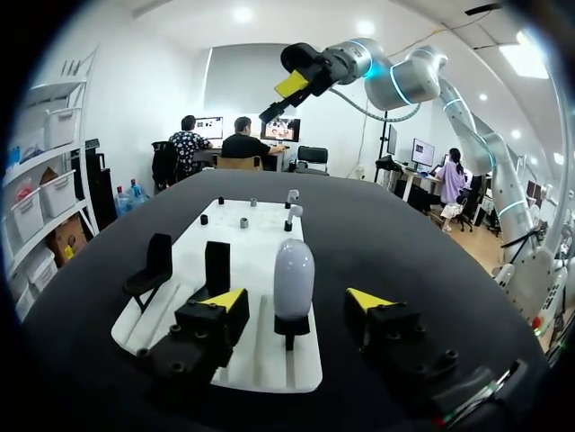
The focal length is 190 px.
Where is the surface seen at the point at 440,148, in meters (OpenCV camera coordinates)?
(2.617, -1.279, 2.516)

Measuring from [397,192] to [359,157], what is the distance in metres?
0.812

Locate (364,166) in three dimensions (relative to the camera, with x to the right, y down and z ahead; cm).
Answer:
(108.1, -85.0, 279.4)

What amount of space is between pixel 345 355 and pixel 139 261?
0.753ft

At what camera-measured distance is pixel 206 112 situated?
94.38 inches

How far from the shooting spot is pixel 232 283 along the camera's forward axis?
0.156 meters

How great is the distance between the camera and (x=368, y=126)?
2551mm

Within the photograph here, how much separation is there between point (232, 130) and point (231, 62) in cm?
120.4

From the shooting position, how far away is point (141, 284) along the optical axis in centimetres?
10.3

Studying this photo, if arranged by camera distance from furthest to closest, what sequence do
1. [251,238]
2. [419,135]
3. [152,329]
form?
1. [419,135]
2. [251,238]
3. [152,329]

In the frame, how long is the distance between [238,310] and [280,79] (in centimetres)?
305.1

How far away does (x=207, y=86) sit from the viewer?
2227 millimetres

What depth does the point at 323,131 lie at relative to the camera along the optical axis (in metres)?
2.598

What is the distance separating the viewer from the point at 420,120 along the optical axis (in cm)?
234.8

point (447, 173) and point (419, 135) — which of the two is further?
point (419, 135)

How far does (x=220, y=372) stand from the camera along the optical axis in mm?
80

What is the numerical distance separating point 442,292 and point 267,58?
10.726ft

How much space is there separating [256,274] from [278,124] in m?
2.575

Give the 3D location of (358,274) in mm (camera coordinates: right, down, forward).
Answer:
(69, 61, 194)

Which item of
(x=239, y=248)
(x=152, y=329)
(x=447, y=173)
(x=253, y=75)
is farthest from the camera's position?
(x=253, y=75)

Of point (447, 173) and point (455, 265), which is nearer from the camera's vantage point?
point (455, 265)

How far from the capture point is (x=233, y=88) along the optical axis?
2.281 m

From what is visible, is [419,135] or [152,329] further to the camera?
[419,135]
